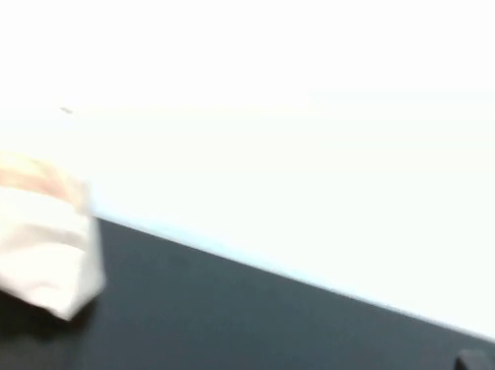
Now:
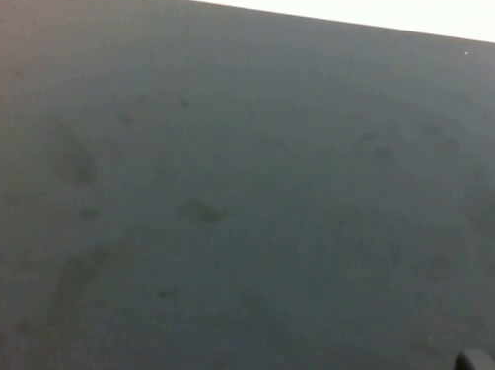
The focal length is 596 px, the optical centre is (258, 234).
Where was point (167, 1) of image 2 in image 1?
[248, 270]
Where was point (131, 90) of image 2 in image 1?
[204, 355]
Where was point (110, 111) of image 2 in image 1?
out of view
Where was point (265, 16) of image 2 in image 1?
[329, 294]
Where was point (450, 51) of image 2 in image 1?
[492, 353]
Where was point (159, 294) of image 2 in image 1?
out of view
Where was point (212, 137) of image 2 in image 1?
out of view
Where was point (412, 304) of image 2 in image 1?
out of view
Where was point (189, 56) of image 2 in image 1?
[258, 327]
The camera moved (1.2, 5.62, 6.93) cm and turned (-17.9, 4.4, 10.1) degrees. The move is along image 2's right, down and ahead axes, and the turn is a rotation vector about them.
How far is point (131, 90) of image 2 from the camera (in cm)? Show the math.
In image 1: (204, 355)
Lens distortion: small
Without the rotation = (204, 355) rotated by (17.9, -4.4, -10.1) degrees = (164, 180)
Shift in y = 180 − 90 = 90 px
Pixels from centre = 180 − 234 = -54 px
Depth = (focal length × move down − pixels from centre × move ahead) / shift = (596 × 5.62 − (-54) × 6.93) / 90 = (3349.52 − (-374.22)) / 90 = 3723.74 / 90 = 41.4 cm
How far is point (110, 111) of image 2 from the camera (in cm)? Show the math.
In image 1: out of view, so can't triangulate
Depth by eye ≈ 39.8 cm
